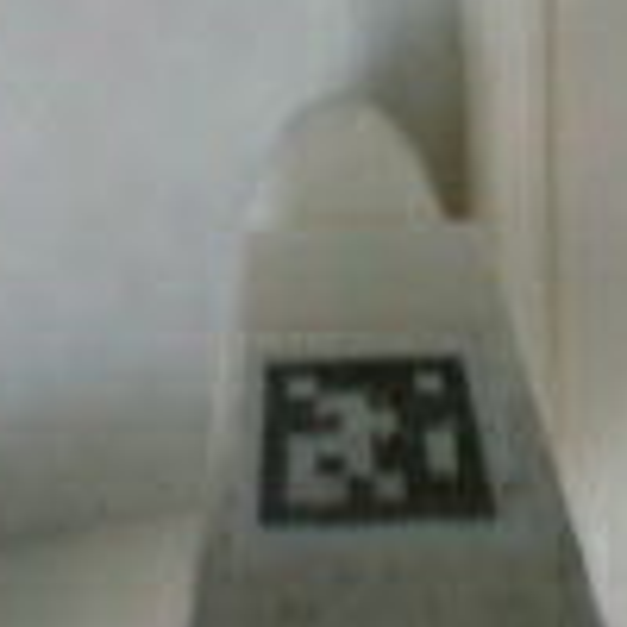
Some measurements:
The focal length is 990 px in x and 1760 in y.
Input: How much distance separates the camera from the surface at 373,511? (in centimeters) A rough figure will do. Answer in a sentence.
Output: From where the picture was taken, the surface at 373,511 is about 8 centimeters away.
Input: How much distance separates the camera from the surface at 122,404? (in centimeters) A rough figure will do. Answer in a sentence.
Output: From where the picture was taken, the surface at 122,404 is about 16 centimeters away.
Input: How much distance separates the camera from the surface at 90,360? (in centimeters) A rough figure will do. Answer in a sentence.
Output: From where the picture was taken, the surface at 90,360 is about 16 centimeters away.
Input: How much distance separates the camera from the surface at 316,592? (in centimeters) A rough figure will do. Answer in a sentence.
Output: From where the picture was taken, the surface at 316,592 is about 7 centimeters away.
